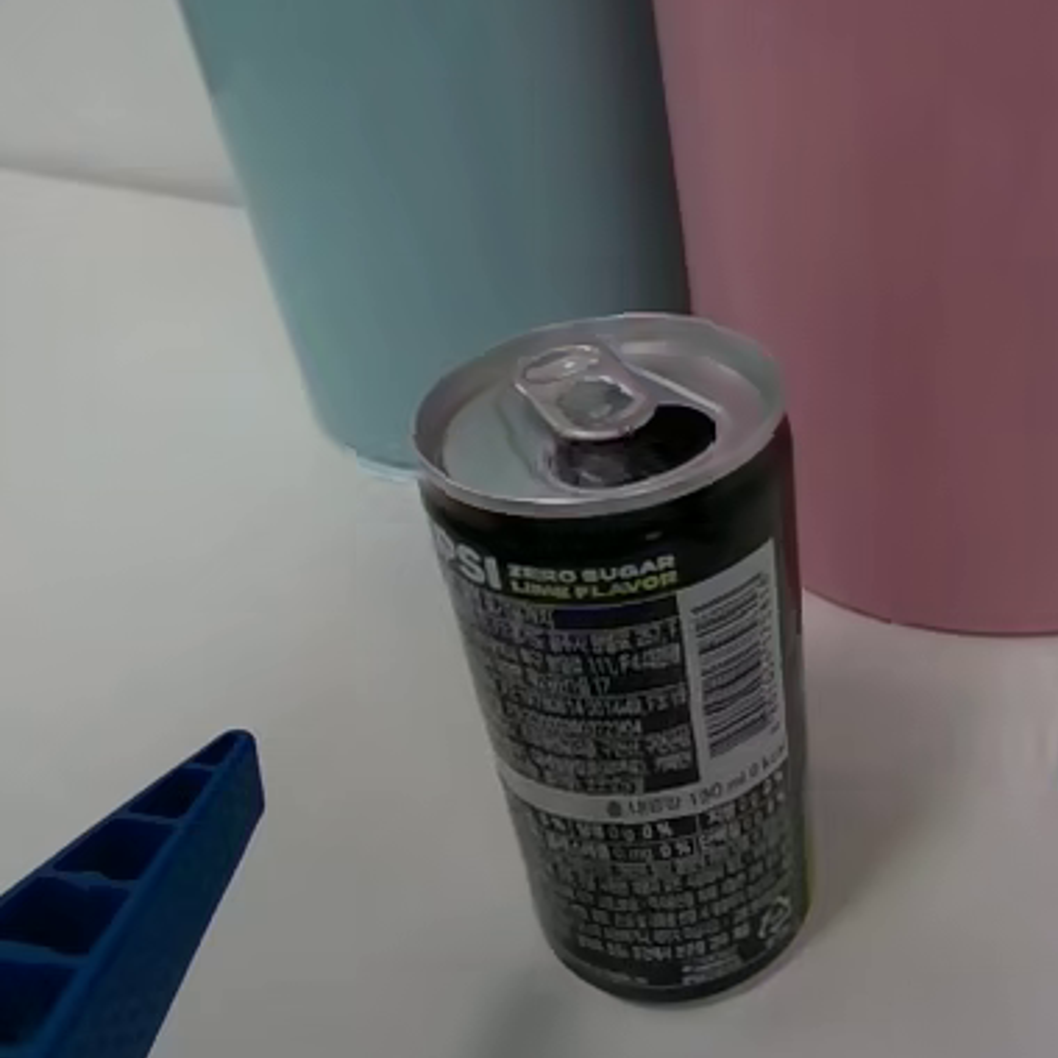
<question>How long is the can, measured along its longest visible side?</question>
<answer>Looks like 11.2 cm.</answer>
<question>Am I right that the can is wider than 8 cm?</question>
<answer>No.</answer>
<question>Let me know the depth of the can.</question>
<answer>Depth: 14.0 cm.</answer>
